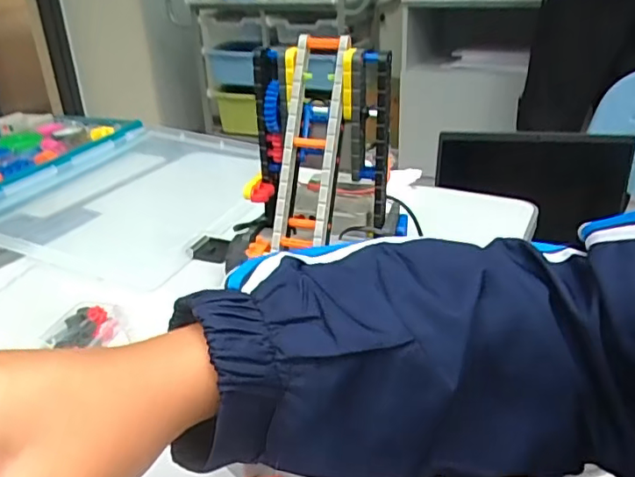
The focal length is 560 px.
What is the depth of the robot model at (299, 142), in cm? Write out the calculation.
Endpoints: (317, 36), (312, 246)
Real span ≈ 16.7 cm
Span in pixels = √((317 − 312)² + (246 − 36)²) = 210 px
Depth = focal length × real span ÷ span in pixels = 560 × 16.7 ÷ 210 = 44.5 cm
